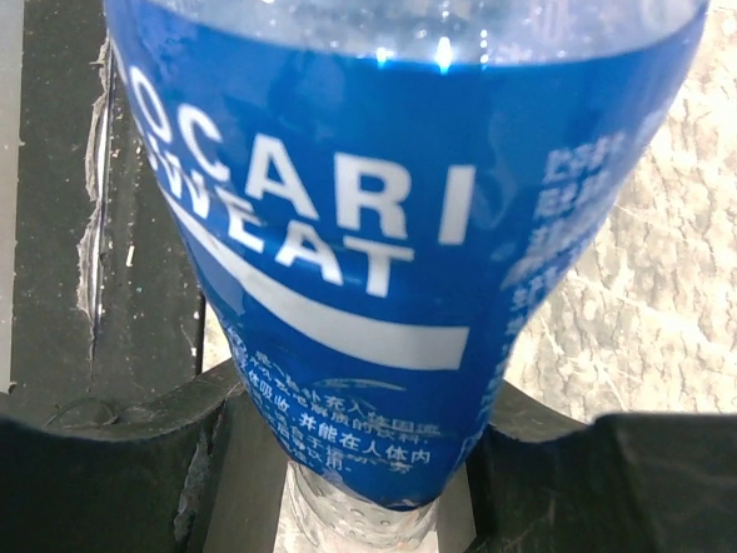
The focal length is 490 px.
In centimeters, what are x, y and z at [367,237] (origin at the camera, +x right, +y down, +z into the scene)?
(0.0, -0.4, 4.6)

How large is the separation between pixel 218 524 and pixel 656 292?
243mm

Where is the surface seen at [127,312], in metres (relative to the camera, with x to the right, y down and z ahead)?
(-0.137, 0.020, 0.281)

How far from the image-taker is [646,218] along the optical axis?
0.24 m

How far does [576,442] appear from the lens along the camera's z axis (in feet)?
0.11

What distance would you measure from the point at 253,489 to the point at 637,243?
233 millimetres

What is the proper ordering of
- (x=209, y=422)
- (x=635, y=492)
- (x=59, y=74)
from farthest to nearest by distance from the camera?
(x=59, y=74) > (x=209, y=422) > (x=635, y=492)

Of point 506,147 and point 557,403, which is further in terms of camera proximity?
point 557,403

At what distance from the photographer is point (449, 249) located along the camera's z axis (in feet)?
0.15

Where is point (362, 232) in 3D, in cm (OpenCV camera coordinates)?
(-0.1, -0.4, 4.5)

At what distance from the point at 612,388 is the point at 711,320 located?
5.8 centimetres

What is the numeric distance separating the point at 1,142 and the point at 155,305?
13.2cm

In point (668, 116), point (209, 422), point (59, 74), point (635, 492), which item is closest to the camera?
point (635, 492)

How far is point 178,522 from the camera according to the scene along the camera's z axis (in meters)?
0.05

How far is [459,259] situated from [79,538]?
0.04 metres

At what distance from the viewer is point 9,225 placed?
287mm

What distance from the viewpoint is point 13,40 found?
279 mm

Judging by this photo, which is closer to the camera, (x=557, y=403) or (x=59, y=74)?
(x=557, y=403)

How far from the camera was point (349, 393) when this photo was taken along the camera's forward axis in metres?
0.06

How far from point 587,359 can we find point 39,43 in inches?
13.65

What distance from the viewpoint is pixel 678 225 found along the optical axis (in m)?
0.24

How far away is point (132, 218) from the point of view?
278 mm
